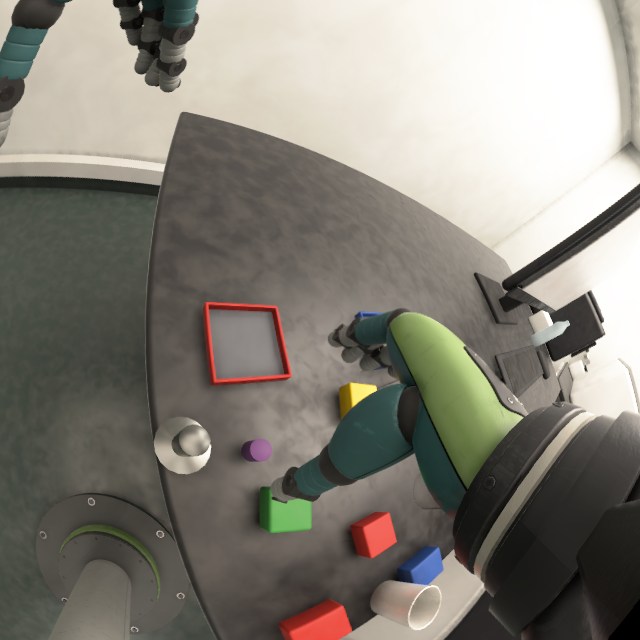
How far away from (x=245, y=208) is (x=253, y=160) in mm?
176

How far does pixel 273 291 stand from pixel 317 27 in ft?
4.032

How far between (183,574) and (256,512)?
2.626 feet

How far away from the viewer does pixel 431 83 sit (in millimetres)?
1038

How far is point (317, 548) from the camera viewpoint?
0.842ft

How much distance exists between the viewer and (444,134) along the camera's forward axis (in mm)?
1381

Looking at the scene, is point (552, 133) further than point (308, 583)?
Yes

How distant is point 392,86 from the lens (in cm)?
105.4

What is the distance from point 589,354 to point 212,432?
332.8 centimetres

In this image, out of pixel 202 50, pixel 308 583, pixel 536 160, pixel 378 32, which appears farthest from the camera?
pixel 536 160

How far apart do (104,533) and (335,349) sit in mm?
861

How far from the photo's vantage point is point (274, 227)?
466 mm

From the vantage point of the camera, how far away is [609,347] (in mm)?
1736

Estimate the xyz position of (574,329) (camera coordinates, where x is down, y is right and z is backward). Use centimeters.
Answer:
(6.2, 165.5, -130.0)

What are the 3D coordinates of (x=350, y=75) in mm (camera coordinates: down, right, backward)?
(-1163, 145, -976)

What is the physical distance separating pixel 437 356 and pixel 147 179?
153.9 cm

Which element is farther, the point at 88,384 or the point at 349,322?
the point at 88,384

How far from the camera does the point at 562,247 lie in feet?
1.488

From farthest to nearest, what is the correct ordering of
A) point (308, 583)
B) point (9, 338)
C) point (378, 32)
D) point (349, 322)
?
1. point (378, 32)
2. point (9, 338)
3. point (349, 322)
4. point (308, 583)

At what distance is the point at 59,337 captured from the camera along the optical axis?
722 millimetres

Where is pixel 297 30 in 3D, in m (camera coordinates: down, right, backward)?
(-1.204, -0.094, -0.721)

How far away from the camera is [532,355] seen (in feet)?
3.389

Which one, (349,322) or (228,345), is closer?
(228,345)
